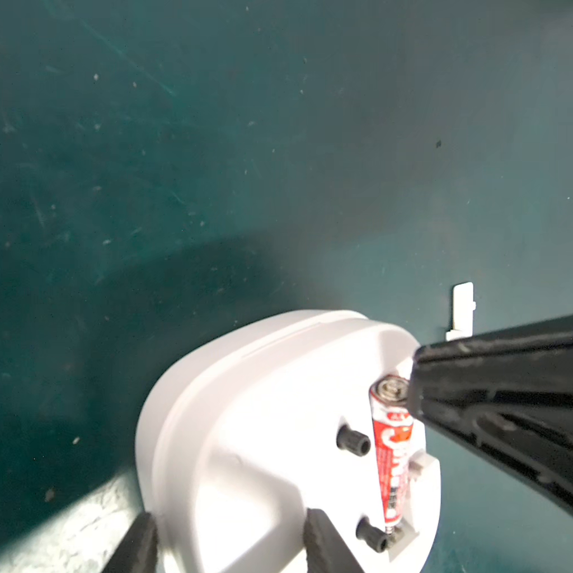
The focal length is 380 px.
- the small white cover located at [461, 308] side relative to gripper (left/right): Right
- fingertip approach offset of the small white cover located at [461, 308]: 107 millimetres
